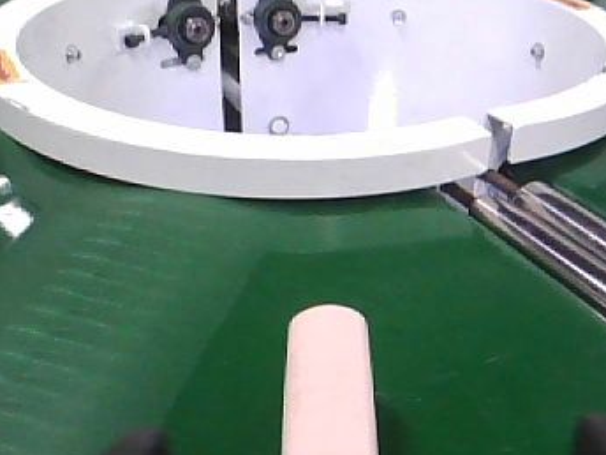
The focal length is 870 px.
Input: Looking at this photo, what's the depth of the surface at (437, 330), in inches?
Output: Approximately 19.6 inches.
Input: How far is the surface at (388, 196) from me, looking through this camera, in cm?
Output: About 64.1 centimetres.
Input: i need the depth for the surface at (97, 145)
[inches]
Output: The camera is 25.2 inches from the surface at (97, 145).
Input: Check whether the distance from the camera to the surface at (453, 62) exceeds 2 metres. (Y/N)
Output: N
